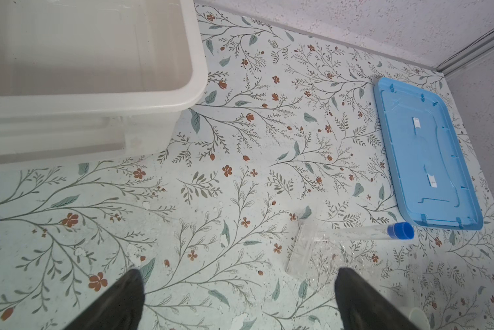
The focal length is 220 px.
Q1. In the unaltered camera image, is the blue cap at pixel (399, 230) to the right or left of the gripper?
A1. right

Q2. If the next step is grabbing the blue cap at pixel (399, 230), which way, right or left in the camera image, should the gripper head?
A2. right

